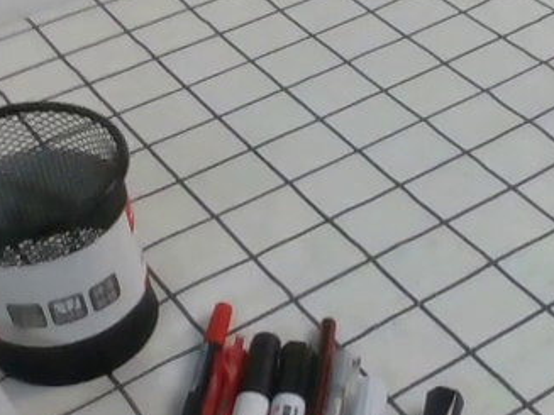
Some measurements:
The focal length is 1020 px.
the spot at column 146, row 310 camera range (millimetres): 483
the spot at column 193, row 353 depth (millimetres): 480
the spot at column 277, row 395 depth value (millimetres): 440
